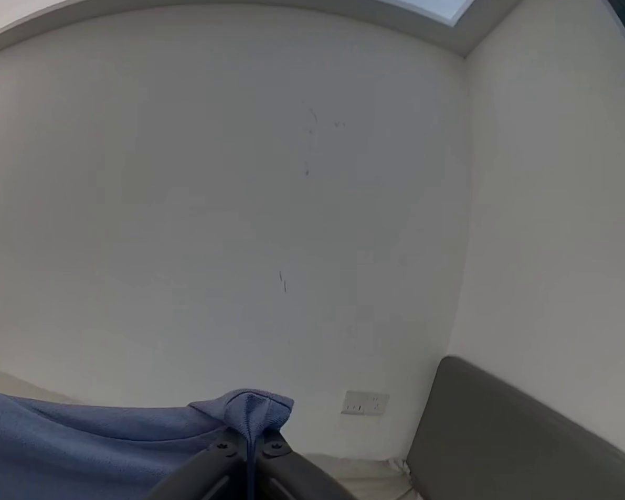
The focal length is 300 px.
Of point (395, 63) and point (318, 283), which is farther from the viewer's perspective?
point (395, 63)

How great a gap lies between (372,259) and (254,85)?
0.767 meters

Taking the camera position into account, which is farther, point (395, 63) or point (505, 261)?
point (395, 63)

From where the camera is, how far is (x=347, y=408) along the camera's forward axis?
986 mm

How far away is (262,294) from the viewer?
0.970m

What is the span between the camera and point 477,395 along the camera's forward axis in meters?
0.750

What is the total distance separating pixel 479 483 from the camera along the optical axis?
0.571 m

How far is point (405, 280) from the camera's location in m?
1.042

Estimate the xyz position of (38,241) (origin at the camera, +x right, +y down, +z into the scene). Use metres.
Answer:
(-1.089, -0.093, 0.855)

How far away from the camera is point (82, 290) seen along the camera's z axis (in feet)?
2.870

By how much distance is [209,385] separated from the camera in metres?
0.923

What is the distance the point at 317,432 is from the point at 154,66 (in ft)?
5.226

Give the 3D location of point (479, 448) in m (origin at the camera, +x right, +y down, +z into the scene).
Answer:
(0.514, 0.523, 0.643)

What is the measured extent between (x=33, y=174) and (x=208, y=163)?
2.648 feet

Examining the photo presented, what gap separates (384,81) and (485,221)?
65.5 cm

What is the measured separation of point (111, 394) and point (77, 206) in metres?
0.762

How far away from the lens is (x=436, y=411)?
0.923 meters

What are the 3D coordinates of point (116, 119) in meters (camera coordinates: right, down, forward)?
(-0.726, -0.556, 0.936)

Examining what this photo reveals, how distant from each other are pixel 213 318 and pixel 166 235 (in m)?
0.333

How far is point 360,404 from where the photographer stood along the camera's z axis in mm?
994
